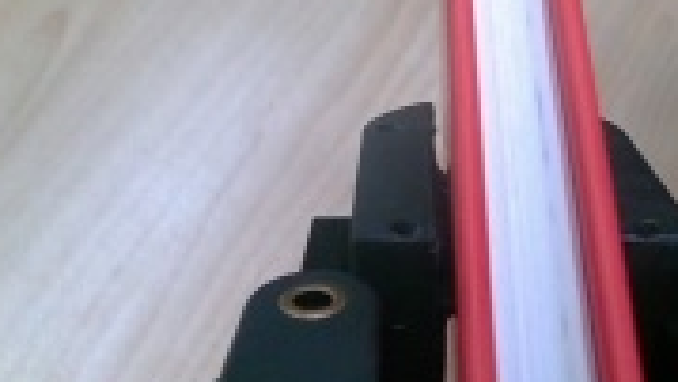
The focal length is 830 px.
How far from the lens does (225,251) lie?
0.308 meters

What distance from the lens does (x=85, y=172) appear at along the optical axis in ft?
1.019

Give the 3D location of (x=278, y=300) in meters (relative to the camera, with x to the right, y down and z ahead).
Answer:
(-0.005, 0.010, 0.075)

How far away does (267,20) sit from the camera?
0.359 m

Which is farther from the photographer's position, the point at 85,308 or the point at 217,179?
the point at 217,179

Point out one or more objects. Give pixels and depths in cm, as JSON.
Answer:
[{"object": "book", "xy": [539, 88], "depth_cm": 8.1}]

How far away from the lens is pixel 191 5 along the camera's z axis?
0.354 m

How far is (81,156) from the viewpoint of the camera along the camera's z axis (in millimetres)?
313

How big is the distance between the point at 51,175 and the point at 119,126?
0.031m

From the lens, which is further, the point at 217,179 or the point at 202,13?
the point at 202,13

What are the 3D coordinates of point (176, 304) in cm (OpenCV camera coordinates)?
(-5.6, 4.0, 29.5)

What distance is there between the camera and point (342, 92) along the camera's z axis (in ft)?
1.149

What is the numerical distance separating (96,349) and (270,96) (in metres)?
0.122

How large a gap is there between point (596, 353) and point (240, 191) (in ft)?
0.848

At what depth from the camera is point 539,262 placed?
0.237 feet

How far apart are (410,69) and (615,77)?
4.04 inches

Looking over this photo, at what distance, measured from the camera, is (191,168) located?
32.0 centimetres

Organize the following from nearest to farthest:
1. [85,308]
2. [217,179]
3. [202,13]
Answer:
[85,308]
[217,179]
[202,13]
